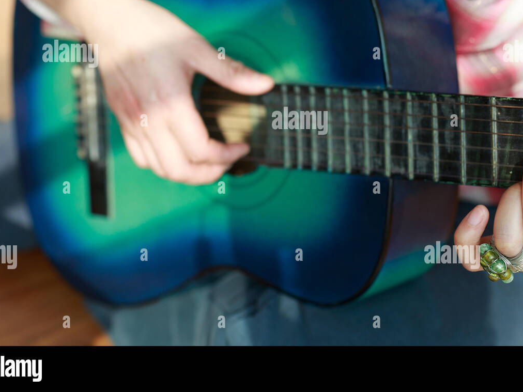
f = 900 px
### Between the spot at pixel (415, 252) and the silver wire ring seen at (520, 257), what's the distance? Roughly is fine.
About 107 mm.

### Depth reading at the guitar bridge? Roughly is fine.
About 884 mm.

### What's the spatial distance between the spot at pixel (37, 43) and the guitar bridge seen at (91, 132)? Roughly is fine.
About 119 mm.

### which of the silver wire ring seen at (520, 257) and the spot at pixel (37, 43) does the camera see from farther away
The spot at pixel (37, 43).

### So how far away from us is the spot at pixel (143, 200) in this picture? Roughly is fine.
About 861 mm.

